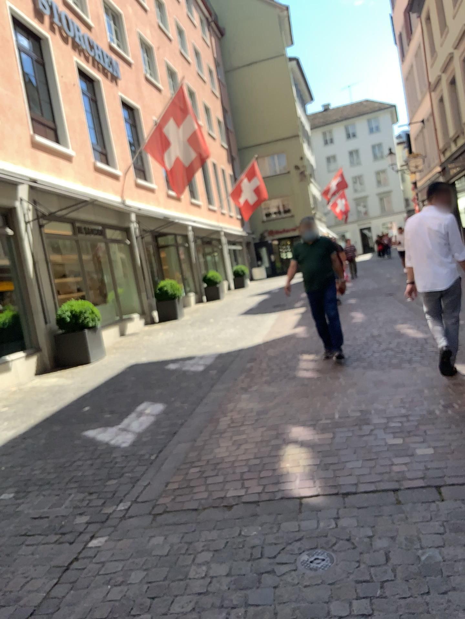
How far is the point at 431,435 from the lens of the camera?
334 cm

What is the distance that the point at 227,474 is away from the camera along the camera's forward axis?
331 cm

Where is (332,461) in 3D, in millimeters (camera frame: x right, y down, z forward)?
(598, 938, 3189)

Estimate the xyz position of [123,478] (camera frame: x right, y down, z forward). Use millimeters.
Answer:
(-740, 1153, 3533)

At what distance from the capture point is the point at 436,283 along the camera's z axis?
4461 millimetres

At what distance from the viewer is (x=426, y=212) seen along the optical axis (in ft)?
14.8

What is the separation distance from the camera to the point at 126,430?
15.2ft

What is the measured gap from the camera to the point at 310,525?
2514 mm

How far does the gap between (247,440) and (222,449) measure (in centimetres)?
21

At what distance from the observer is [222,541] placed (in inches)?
98.6

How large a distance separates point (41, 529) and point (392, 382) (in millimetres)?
3038

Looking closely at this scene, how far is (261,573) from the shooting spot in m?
2.19

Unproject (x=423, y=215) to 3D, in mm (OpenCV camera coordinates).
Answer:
(1647, -801, 4539)

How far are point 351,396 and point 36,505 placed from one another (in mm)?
2542

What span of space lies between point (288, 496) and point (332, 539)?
1.76 ft

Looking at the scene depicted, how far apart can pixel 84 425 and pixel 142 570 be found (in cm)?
278

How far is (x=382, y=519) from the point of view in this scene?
2443 millimetres
